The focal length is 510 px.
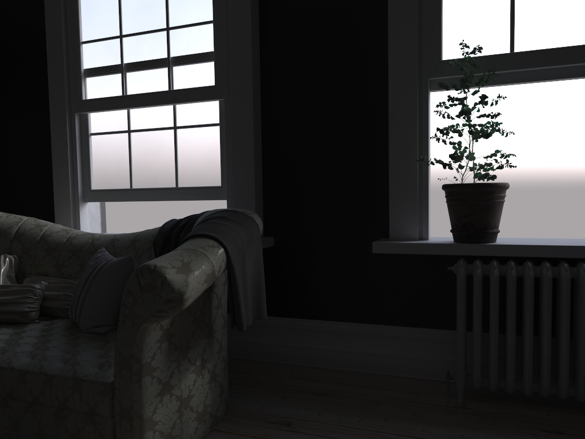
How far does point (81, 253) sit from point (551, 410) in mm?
3051

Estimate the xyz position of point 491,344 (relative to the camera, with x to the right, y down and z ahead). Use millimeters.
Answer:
(1099, 638, 2804)

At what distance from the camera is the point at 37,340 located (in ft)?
9.12

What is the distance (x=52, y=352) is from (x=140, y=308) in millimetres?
783

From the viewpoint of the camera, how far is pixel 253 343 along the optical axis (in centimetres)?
373

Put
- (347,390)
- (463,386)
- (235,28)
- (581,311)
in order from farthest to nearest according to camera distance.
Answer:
(235,28), (347,390), (463,386), (581,311)

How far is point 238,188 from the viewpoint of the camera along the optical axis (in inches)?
141

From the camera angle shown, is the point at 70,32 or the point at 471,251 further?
the point at 70,32

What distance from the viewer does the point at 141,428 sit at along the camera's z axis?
2.10m

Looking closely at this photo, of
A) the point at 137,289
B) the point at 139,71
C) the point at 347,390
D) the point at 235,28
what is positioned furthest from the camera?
the point at 139,71

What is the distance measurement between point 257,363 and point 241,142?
158 centimetres

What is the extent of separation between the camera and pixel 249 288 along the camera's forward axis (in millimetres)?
2535

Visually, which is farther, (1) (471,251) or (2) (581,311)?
(1) (471,251)

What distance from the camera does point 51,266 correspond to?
3.48 metres

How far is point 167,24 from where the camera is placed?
3744 millimetres

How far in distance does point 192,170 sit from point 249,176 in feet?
1.79

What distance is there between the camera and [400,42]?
10.2ft

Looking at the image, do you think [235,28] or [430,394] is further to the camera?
[235,28]

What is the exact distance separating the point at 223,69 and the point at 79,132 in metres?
1.41

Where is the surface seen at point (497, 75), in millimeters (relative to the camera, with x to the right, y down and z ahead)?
(1137, -854, 2803)

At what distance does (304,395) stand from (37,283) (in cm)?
183

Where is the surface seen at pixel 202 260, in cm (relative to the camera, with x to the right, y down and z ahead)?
(-38, 13, 214)

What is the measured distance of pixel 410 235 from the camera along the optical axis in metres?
3.16
